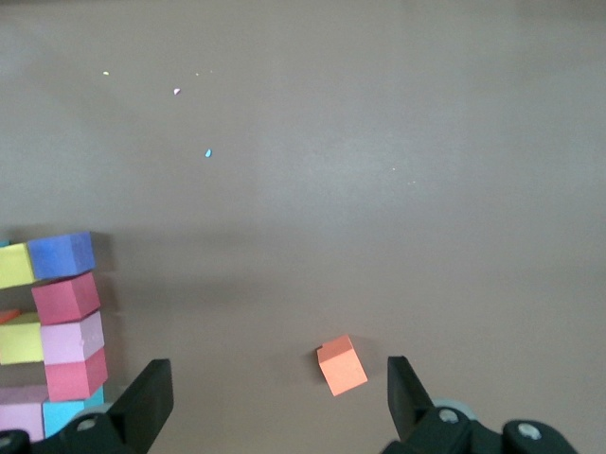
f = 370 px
<question>Which appears later when sweeping across the photo from left to right, the cube at (337, 358) or the purple block at (68, 342)?</question>
<answer>the cube</answer>
<question>When the bluish block at (63, 255) and the cube at (337, 358) are slid together sideways, which edge of the cube at (337, 358) makes contact, left or right?</question>
<answer>left</answer>
<question>If the camera pans steadily, which direction, left or right, keeps the bluish block at (63, 255) in view the longest?</question>
<answer>left</answer>
<question>If you crop this photo a little at a time from the top edge, which of the purple block at (68, 342) or the bluish block at (63, 255) gets cut off first?</question>
<answer>the bluish block</answer>
